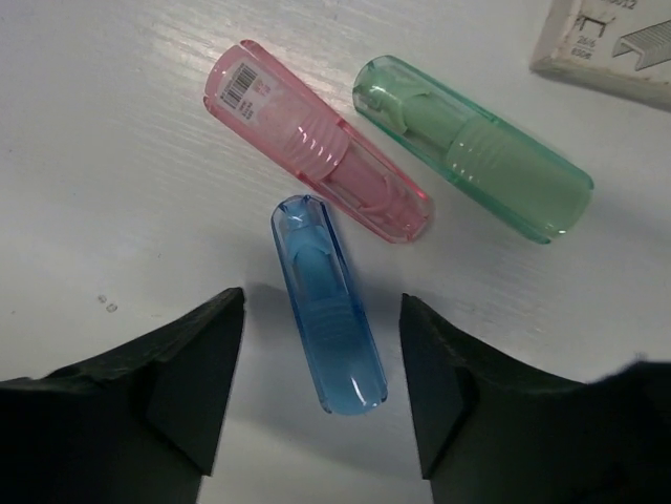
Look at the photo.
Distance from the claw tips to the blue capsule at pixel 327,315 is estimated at 0.007 m.
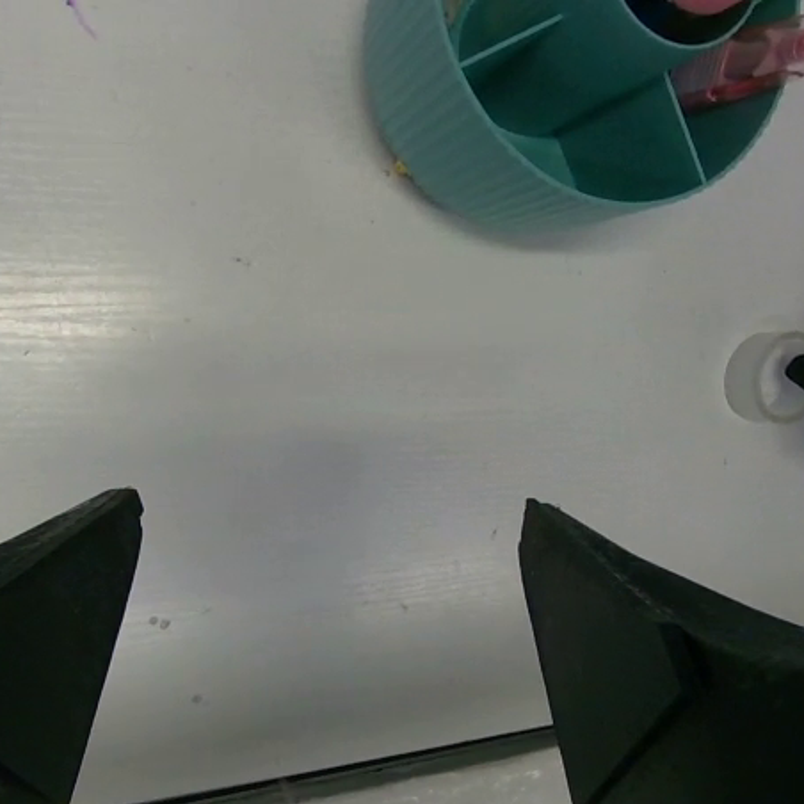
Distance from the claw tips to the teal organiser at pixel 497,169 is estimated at 0.155 m.
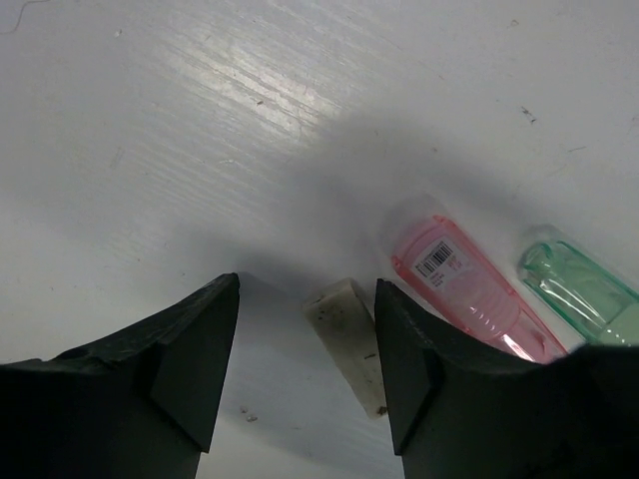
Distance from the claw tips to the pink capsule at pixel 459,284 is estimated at 0.057 m.
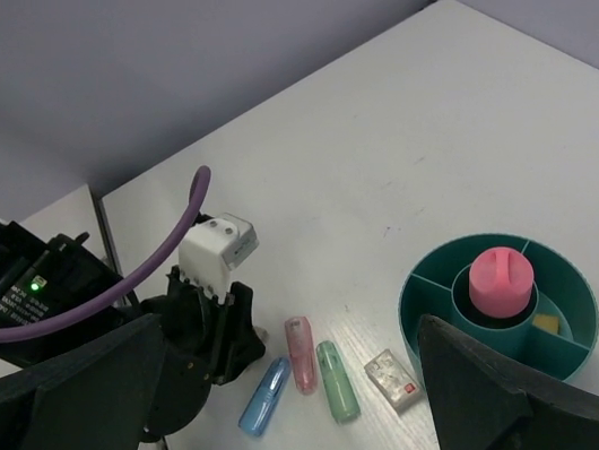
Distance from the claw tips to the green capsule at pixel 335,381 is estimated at 0.310 m.
